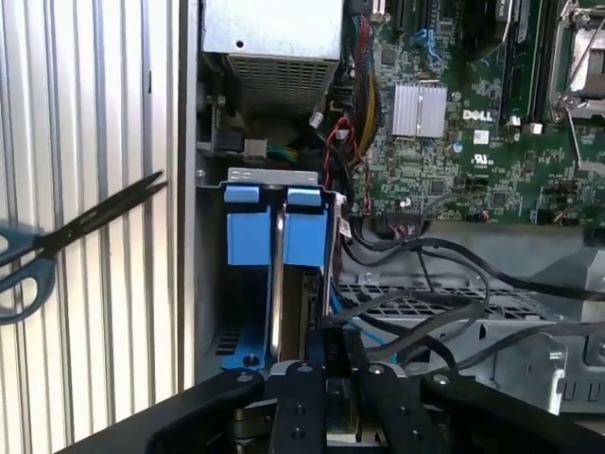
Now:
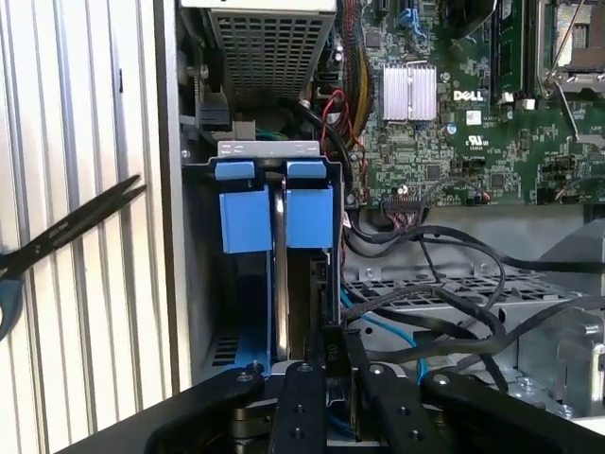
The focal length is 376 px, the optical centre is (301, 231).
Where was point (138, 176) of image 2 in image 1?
[161, 173]
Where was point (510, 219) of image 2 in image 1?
[510, 236]
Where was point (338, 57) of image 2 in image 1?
[352, 74]
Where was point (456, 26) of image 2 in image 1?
[468, 51]
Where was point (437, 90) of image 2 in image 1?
[446, 109]
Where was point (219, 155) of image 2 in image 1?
[229, 179]
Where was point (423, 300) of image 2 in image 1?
[412, 310]
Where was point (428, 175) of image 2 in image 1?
[432, 189]
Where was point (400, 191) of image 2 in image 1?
[402, 204]
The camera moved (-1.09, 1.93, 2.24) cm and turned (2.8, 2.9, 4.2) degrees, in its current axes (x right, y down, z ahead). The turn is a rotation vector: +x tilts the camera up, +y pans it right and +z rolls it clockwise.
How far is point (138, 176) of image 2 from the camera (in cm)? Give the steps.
In image 1: (161, 173)
Lens distortion: small
Corrected for the turn = (161, 173) rotated by (-2.8, -2.9, -4.2) degrees = (136, 202)
Parallax in y = 202 - 176 = 26 px
Pixels from centre = 202 - 231 = -29 px
Depth = (focal length × move down - pixels from centre × move ahead) / parallax = (376 × 1.93 - (-29) × 2.24) / 26 = (725.68 - (-64.96)) / 26 = 790.64 / 26 = 30.4 cm
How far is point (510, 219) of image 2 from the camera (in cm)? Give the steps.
In image 1: (510, 236)
Lens distortion: small
Corrected for the turn = (510, 236) rotated by (-2.8, -2.9, -4.2) degrees = (486, 240)
Parallax in x = 486 - 510 = -24 px
Pixels from centre = 486 - 301 = 185 px
Depth = (focal length × move right - pixels from centre × move ahead) / parallax = (376 × (-1.09) - 185 × 2.24) / (-24) = (-409.84 - 414.4) / (-24) = -824.24 / (-24) = 34.3 cm
